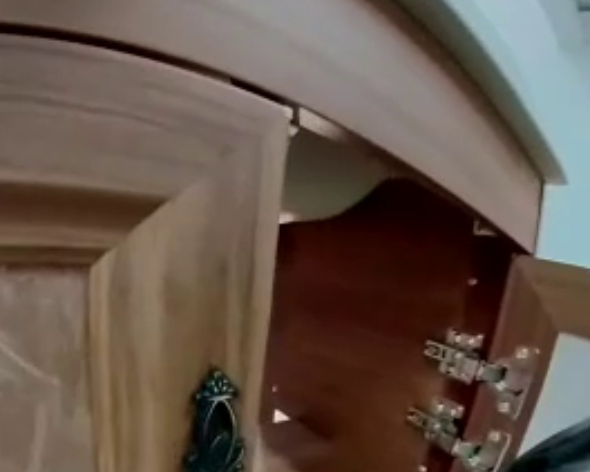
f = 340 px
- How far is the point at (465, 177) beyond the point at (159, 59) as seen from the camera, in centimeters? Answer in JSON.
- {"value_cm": 10.0}
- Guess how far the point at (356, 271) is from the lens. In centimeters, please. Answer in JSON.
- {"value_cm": 45.1}
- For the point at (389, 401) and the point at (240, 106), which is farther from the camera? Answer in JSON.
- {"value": "point at (389, 401)"}
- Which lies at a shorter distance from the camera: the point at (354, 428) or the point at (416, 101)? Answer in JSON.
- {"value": "point at (416, 101)"}
